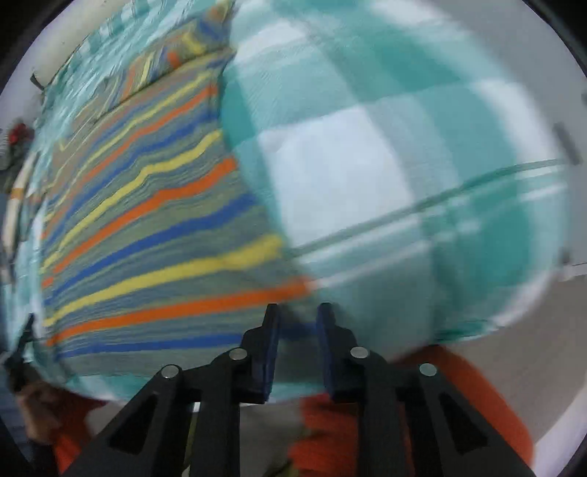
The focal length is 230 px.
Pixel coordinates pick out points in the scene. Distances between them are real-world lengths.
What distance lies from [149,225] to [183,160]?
1.95 inches

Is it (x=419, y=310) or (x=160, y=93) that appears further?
(x=160, y=93)

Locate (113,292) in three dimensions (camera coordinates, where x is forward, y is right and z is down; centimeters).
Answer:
(12.9, -13.7, 3.2)

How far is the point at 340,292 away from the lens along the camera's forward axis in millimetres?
116

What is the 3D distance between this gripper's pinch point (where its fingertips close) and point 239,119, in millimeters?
131

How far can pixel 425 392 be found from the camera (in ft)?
0.174

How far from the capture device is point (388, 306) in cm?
11.2

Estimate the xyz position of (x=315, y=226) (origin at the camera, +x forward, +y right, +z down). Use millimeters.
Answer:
(119, 11, -13)

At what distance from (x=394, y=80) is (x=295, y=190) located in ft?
0.358

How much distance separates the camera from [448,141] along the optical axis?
10.3 centimetres

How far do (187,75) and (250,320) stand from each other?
213 mm

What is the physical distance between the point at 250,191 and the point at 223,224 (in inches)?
0.95

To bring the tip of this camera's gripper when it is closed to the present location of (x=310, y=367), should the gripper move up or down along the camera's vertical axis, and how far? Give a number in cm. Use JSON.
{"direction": "down", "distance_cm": 2.9}

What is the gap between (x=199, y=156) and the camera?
0.424 feet

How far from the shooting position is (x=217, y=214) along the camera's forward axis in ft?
0.413

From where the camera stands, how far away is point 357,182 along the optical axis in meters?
0.115

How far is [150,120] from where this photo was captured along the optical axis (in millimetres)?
140

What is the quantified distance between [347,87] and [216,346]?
18.4 centimetres

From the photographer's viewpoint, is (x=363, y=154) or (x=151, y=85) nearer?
(x=363, y=154)

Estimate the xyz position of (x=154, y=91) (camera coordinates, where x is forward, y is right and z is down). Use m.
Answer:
(0.150, -0.140, -0.159)

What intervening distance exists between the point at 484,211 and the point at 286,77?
0.526 feet

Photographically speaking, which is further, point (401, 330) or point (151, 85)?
point (151, 85)

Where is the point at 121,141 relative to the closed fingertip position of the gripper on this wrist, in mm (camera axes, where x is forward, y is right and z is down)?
(16, -162, -139)

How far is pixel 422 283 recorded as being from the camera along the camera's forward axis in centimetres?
10.9

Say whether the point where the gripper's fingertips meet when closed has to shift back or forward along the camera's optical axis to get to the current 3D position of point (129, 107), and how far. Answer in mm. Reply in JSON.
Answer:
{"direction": "forward", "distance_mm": 27}
